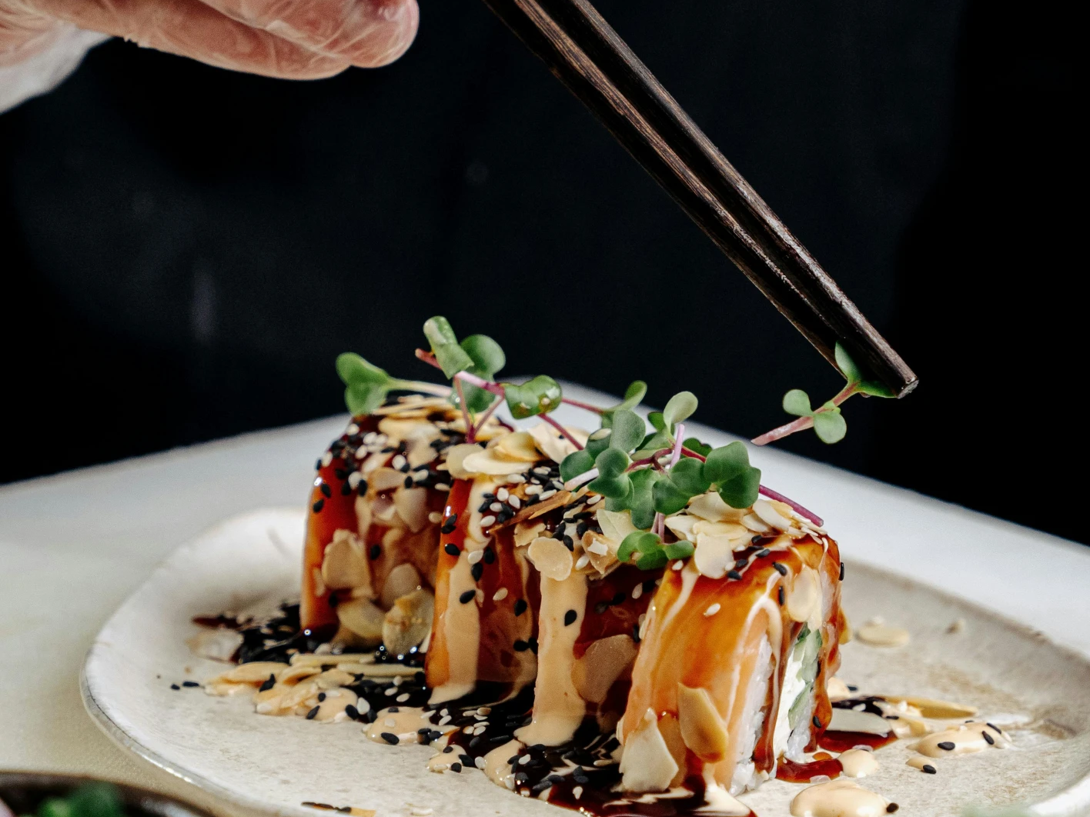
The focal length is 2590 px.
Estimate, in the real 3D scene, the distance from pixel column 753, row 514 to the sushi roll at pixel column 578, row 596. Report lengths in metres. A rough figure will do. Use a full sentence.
The real-world distance between pixel column 753, row 514 and the sushi roll at pixel column 578, row 596 is approximately 0.04 m.
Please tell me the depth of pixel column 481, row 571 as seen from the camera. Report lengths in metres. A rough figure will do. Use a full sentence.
The distance between the lens and pixel column 481, row 571 is 0.53 m.
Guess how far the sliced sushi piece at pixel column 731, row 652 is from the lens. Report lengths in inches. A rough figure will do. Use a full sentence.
The sliced sushi piece at pixel column 731, row 652 has a depth from the camera of 19 in.
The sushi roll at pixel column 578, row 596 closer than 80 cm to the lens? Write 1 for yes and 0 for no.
1
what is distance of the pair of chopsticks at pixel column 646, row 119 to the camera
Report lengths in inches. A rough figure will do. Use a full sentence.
The depth of the pair of chopsticks at pixel column 646, row 119 is 20 in.
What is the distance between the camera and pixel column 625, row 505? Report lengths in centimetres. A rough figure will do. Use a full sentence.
From the lens, pixel column 625, row 505 is about 50 cm away.
